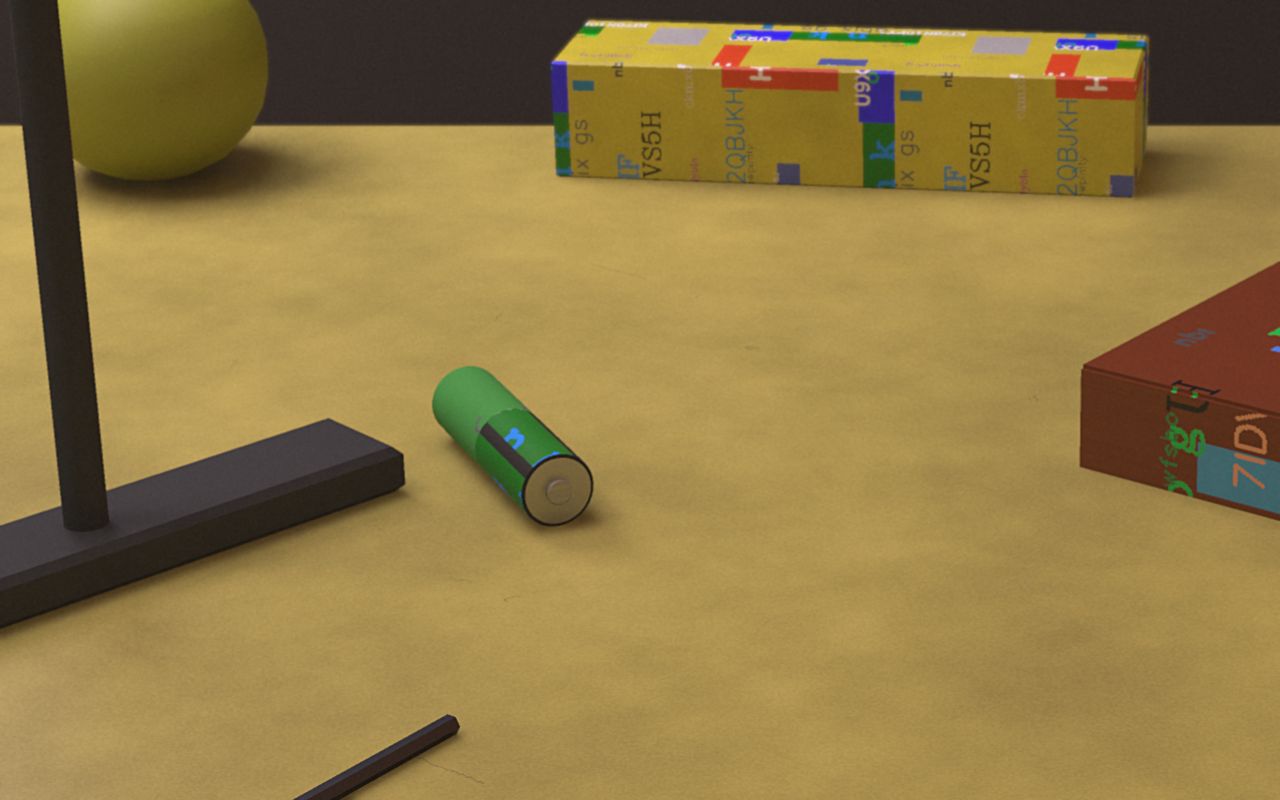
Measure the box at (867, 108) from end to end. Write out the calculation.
Actual span ≈ 17.9 cm
Edge pixels: (553, 100), (1146, 116)
Span in pixels = √((1146 − 553)² + (116 − 100)²) = 593 px
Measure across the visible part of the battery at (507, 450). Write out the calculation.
Actual span ≈ 1.8 cm
Edge pixels: (486, 472), (539, 419)
Span in pixels = √((539 − 486)² + (472 − 419)²) = 75 px
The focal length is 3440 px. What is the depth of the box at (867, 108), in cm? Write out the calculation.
Distance from the camera = focal length × actual span ÷ span in pixels = 3440 × 17.9 ÷ 593 = 103.8 cm
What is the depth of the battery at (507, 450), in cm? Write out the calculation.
Distance from the camera = focal length × actual span ÷ span in pixels = 3440 × 1.8 ÷ 75 = 82.6 cm
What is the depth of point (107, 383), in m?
0.91
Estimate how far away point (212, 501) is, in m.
0.80
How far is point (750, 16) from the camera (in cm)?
128.2
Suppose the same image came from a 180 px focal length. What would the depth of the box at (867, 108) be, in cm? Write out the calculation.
Distance from the camera = focal length × actual span ÷ span in pixels = 180 × 17.9 ÷ 593 = 5.4 cm
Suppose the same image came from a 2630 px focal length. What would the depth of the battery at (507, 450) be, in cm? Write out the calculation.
Distance from the camera = focal length × actual span ÷ span in pixels = 2630 × 1.8 ÷ 75 = 63.1 cm
